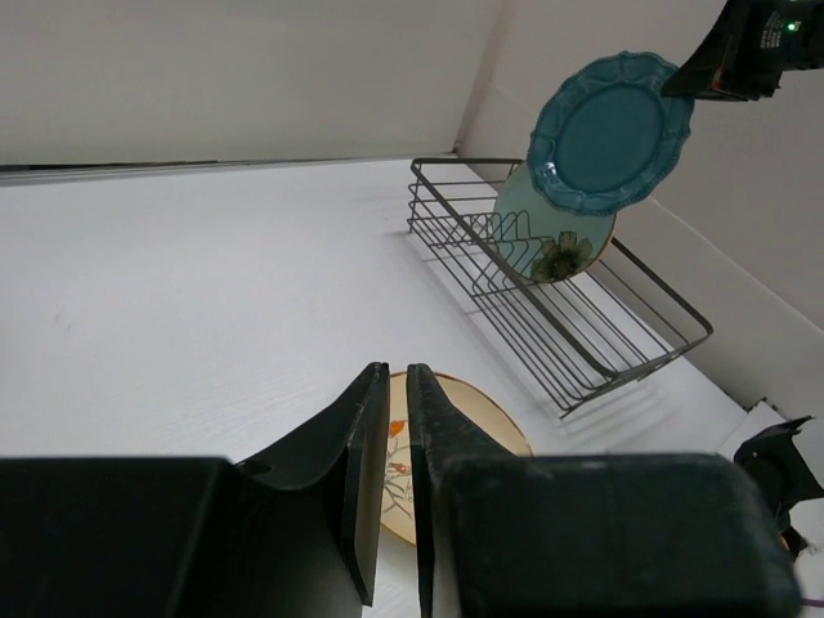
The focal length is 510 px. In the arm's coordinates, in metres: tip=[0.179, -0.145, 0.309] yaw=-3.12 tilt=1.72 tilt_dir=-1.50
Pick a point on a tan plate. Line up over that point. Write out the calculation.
Tan plate: pixel (484, 412)
Where the gripper would land: below the image
Offset right in the image ≈ 0.178 m
Offset up in the image ≈ 0.230 m
Image right, in the arm's axes = (cos(yaw), sin(yaw)) = (cos(-3.12), sin(-3.12)) = (-1.000, -0.022)
Image up, in the arm's axes = (-sin(yaw), cos(yaw)) = (0.022, -1.000)
Move = offset right × image right + offset up × image up = 0.178 × (-1.000, -0.022) + 0.230 × (0.022, -1.000) = (-0.173, -0.234) m
Goal = tip + move = (0.179, -0.145) + (-0.173, -0.234) = (0.006, -0.379) m
Length of the move = √((-0.173)² + (-0.234)²) = 0.291 m
Lined up already (within 0.02 m)? 0.291 ≥ 0.02, so no
